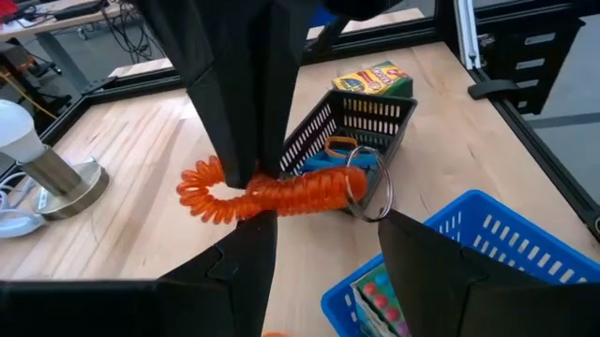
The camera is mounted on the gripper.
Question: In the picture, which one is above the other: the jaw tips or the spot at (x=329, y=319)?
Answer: The jaw tips appear above the spot at (x=329, y=319) in the picture.

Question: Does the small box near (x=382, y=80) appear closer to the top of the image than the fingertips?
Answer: Yes.

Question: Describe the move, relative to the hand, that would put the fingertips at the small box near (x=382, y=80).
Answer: 4.1 inches to the right, 1.2 inches up and 14.2 inches forward from the fingertips.

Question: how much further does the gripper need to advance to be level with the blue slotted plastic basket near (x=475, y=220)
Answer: Estimated 4.7 inches.

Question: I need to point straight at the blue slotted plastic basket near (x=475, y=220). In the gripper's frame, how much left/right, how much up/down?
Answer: To line the gripper up with the blue slotted plastic basket near (x=475, y=220) in its own frame, it should move 5.1 inches to the right and 2.6 inches down.

